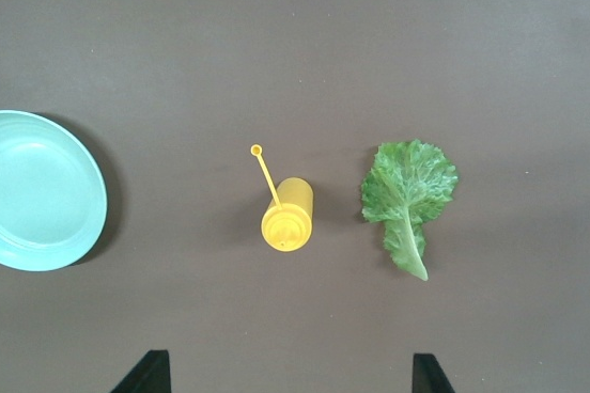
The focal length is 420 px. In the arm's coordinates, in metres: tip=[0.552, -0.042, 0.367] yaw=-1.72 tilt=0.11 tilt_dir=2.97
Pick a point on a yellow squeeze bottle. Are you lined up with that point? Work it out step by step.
Yellow squeeze bottle: pixel (286, 214)
Where the gripper would land: (308, 223)
Gap right in the picture ≈ -0.020 m
Gap up in the picture ≈ 0.010 m
Picture right, in the arm's axes = (cos(yaw), sin(yaw)) = (cos(-1.72), sin(-1.72)) = (-0.149, -0.989)
Picture up, in the arm's axes = (-sin(yaw), cos(yaw)) = (0.989, -0.149)
Move = gap right × picture right + gap up × picture up = -0.020 × (-0.149, -0.989) + 0.010 × (0.989, -0.149) = (0.013, 0.018) m
Target = tip + move = (0.552, -0.042) + (0.013, 0.018) = (0.565, -0.024) m
Distance to move = √(0.013² + 0.018²) = 0.022 m
Lined up (within 0.02 m)? 0.022 ≥ 0.02, so no
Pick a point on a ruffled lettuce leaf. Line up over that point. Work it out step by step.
Ruffled lettuce leaf: pixel (408, 200)
Where the gripper would land: (308, 223)
Gap right in the picture ≈ 0.119 m
Gap up in the picture ≈ -0.004 m
Picture right, in the arm's axes = (cos(yaw), sin(yaw)) = (cos(-1.72), sin(-1.72)) = (-0.149, -0.989)
Picture up, in the arm's axes = (-sin(yaw), cos(yaw)) = (0.989, -0.149)
Move = gap right × picture right + gap up × picture up = 0.119 × (-0.149, -0.989) + (-0.004) × (0.989, -0.149) = (-0.022, -0.117) m
Target = tip + move = (0.552, -0.042) + (-0.022, -0.117) = (0.530, -0.159) m
Distance to move = √((-0.022)² + (-0.117)²) = 0.119 m
Already lined up (within 0.02 m)? 0.119 ≥ 0.02, so no
